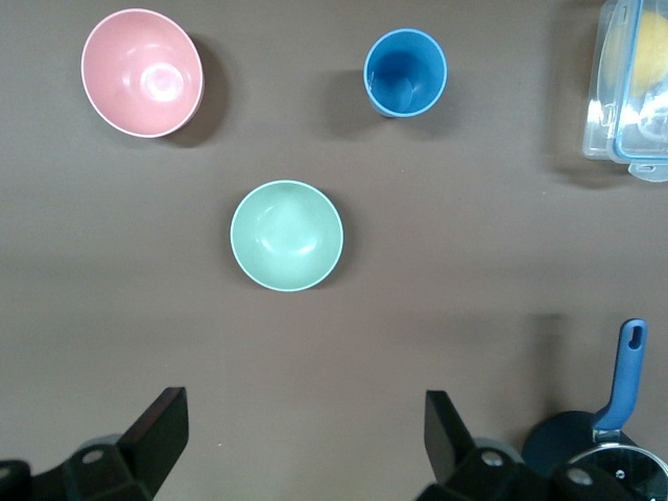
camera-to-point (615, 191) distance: 53.0 cm
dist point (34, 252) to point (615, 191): 78.5 cm
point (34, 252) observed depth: 54.6 cm
